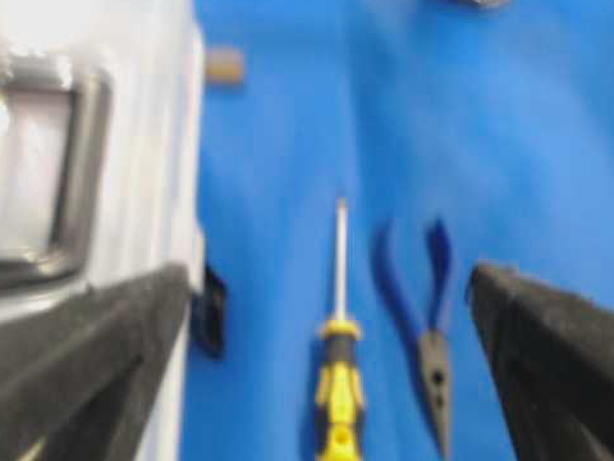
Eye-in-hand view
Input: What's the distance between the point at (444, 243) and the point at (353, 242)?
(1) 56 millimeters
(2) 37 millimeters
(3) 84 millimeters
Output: (1)
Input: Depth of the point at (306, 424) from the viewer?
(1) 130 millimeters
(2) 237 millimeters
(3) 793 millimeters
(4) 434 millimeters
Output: (4)
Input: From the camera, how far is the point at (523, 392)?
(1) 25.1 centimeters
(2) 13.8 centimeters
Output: (2)
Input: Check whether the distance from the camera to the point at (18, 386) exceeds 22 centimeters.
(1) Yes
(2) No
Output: (2)
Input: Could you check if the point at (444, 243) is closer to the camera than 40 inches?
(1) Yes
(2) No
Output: (1)
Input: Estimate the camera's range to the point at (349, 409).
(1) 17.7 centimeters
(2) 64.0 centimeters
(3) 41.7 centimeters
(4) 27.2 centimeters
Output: (3)
